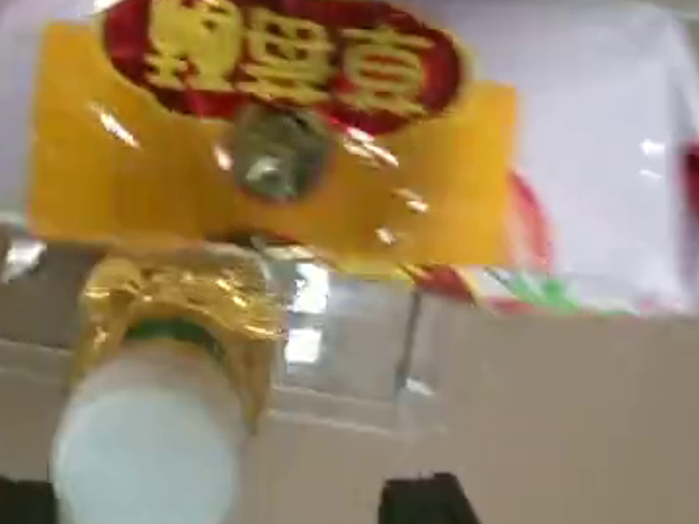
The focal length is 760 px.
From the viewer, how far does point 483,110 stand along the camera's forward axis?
0.430 ft

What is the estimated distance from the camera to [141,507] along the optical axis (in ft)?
0.488

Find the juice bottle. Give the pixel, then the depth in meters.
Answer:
[147, 454], 0.146 meters

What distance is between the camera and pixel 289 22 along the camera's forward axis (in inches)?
4.98

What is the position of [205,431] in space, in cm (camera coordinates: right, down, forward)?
(-2.9, 3.4, 15.0)

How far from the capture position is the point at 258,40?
12.5 centimetres

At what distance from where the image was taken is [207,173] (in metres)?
0.125

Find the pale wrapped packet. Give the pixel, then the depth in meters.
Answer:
(580, 153), 0.135 meters

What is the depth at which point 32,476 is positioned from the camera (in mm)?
312

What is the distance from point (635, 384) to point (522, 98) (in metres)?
0.241

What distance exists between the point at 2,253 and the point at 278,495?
0.155 meters

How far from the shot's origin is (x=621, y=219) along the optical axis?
136 mm

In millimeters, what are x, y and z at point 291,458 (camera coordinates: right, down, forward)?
(-25, 85, 326)

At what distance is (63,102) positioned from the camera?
0.118 metres

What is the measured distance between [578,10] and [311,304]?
0.192m

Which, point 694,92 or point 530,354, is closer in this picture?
point 694,92

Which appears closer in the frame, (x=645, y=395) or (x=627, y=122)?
(x=627, y=122)
